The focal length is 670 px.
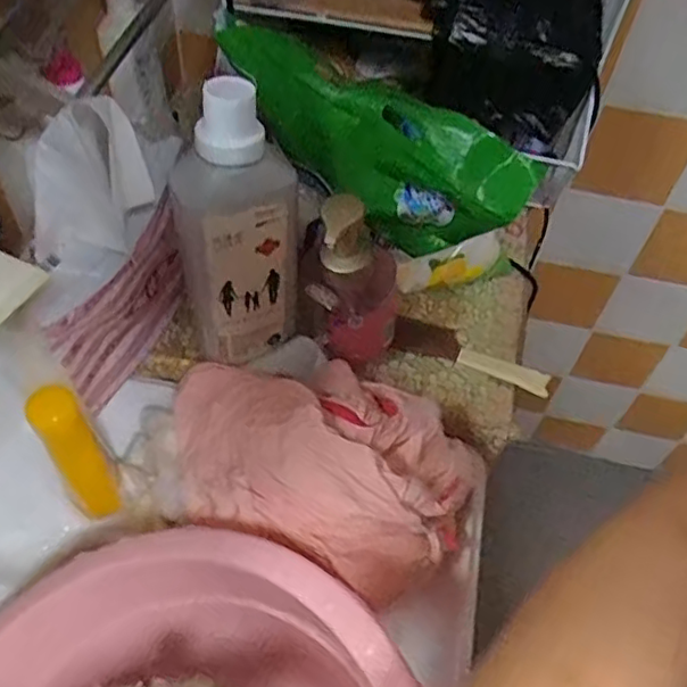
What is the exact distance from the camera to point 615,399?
1.529 metres

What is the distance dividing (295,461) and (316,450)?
0.019 m

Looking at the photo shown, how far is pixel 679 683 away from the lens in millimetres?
270

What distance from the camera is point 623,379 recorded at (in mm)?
1469

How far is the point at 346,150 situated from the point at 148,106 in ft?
1.047

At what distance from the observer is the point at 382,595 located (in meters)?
0.518

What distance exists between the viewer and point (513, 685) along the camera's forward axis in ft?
0.933

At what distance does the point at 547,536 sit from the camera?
71.34 inches

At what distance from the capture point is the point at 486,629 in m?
1.578

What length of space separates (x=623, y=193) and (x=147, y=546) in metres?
0.998

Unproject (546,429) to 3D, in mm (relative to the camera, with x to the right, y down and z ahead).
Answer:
(500, 211, 1647)

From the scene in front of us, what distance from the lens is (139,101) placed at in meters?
0.750

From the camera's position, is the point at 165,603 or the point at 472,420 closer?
the point at 165,603

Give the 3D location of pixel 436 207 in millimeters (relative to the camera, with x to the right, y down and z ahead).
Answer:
(79, -116, 572)

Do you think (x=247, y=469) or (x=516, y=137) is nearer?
(x=247, y=469)

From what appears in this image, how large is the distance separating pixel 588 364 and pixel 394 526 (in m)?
1.056

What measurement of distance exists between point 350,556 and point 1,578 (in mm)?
306

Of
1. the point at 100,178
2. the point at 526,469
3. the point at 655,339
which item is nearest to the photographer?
the point at 100,178

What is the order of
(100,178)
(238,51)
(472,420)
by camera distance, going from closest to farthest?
(100,178) → (238,51) → (472,420)

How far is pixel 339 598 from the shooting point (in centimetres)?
40.5

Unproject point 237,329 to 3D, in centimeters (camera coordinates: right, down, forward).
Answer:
(-9.3, -1.2, 58.8)

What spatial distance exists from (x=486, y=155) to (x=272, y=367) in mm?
260

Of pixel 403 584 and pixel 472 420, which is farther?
pixel 472 420
